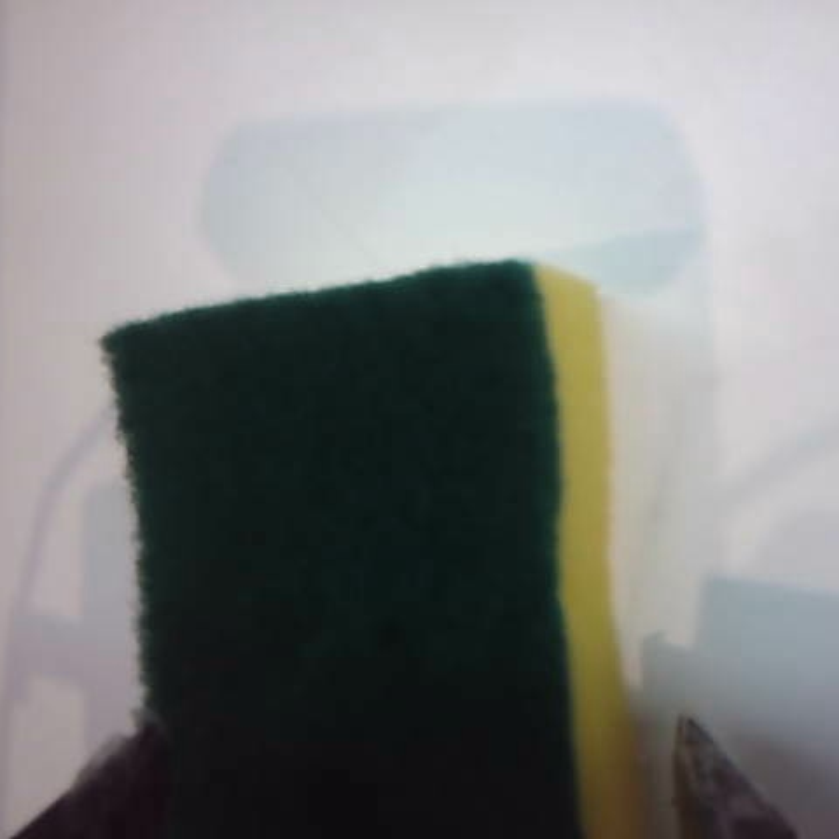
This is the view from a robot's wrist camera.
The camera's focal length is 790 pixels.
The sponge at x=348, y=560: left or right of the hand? left
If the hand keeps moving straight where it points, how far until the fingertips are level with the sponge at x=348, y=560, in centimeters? about 2.5 cm
